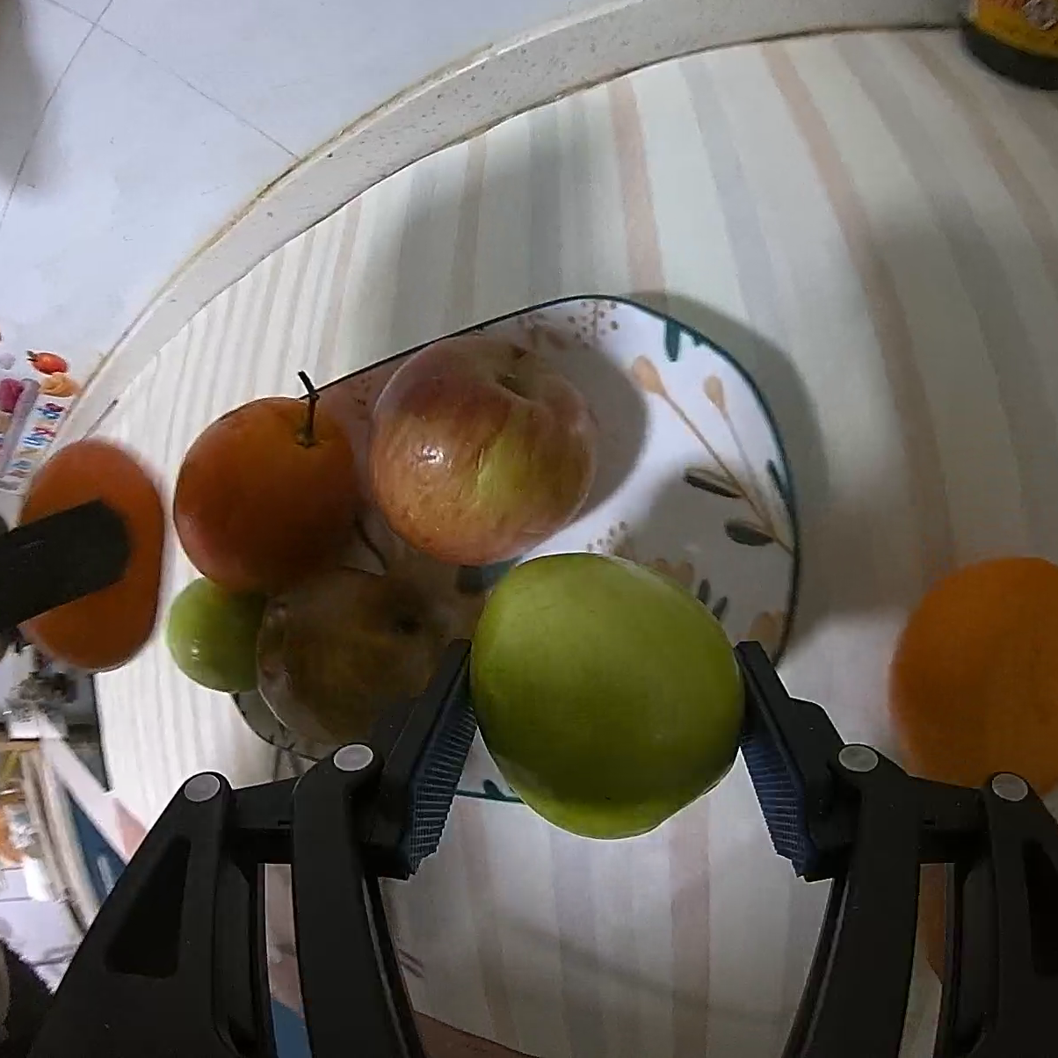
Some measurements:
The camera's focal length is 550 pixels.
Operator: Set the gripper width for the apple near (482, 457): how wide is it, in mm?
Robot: Edge to edge, the apple near (482, 457) spans 60 millimeters.
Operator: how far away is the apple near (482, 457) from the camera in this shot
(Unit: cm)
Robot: The distance between the lens and the apple near (482, 457) is 12.7 centimeters.
